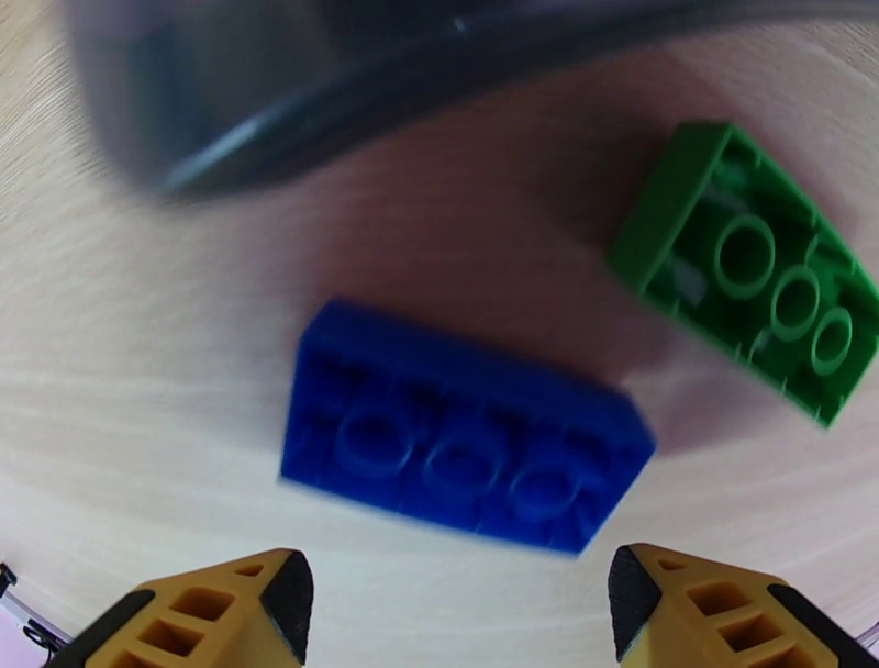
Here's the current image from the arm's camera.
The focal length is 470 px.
In the gripper's own frame, the blue lego located at (419, 423)'s up/down displacement from the approach line is 0.04 metres up.
The fingertips will meet the green lego located at (731, 279) after a gripper-frame move of 0.04 metres to the right, 0.06 metres up and 0.01 metres forward.
